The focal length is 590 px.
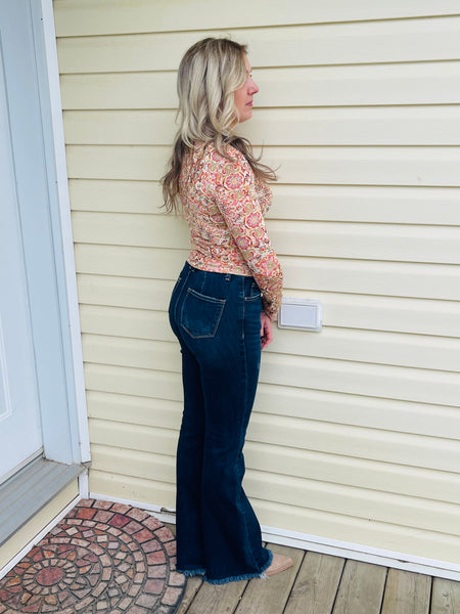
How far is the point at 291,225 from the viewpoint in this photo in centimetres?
222

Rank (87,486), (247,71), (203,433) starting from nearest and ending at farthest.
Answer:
(247,71), (203,433), (87,486)

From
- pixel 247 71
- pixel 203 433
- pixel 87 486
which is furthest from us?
pixel 87 486

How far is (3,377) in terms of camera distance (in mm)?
2457

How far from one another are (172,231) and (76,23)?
873 millimetres

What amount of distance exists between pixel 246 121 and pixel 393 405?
119 centimetres

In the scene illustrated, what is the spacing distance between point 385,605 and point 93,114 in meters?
2.18

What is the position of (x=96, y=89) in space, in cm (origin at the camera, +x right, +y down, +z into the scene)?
(-52, -85, 232)

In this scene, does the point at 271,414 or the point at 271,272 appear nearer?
the point at 271,272

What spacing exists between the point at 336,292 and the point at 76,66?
52.8 inches

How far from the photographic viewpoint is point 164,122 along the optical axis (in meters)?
2.27

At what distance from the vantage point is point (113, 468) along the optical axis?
275cm

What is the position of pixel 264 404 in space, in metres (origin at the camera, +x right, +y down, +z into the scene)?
(0.14, 0.40, 2.43)

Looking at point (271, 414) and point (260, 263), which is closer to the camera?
point (260, 263)

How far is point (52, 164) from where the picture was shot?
239 centimetres

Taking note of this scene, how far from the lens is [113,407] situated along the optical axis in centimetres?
268

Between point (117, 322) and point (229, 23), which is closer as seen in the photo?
point (229, 23)

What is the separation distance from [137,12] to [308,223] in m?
1.00

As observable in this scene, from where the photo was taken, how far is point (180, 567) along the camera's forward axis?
2340 mm

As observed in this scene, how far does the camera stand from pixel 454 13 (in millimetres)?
1868

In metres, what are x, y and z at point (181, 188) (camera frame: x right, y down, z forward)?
(-0.17, -0.41, 2.06)

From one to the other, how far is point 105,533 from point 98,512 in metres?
0.17

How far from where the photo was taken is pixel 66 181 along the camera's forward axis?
245 cm
